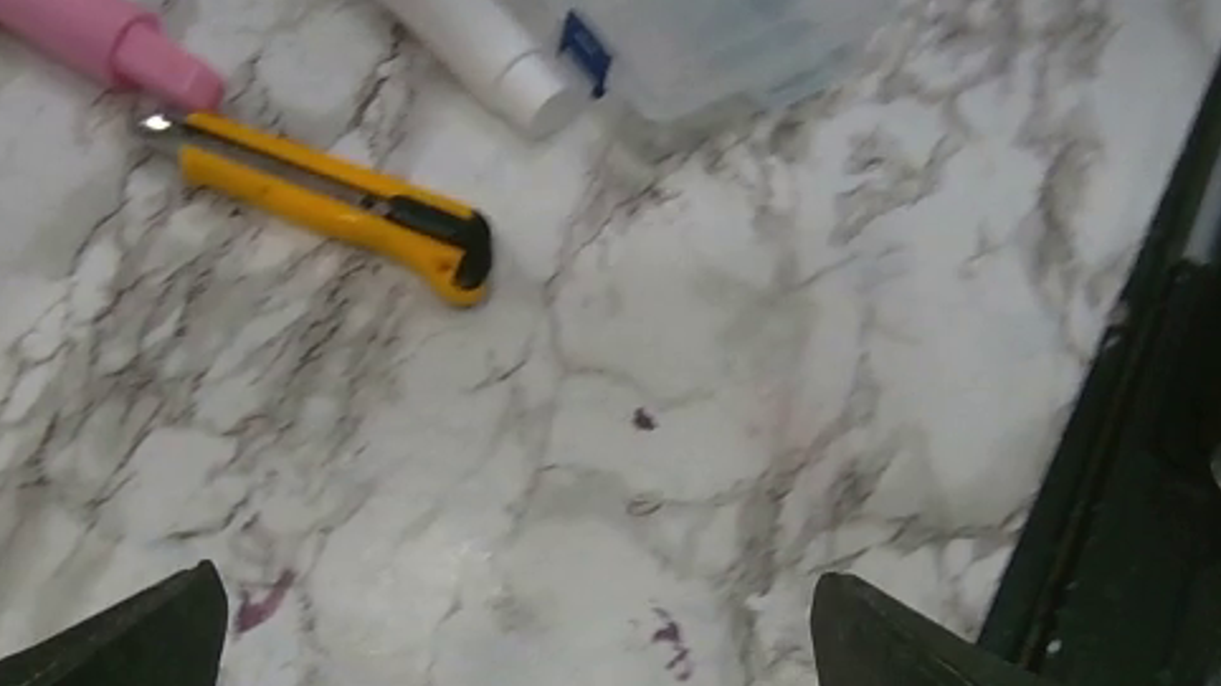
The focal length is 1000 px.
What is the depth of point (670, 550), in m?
0.344
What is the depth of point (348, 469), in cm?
33.8
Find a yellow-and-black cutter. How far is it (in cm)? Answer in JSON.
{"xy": [363, 206], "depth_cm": 36.5}
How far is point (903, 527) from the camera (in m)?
0.361
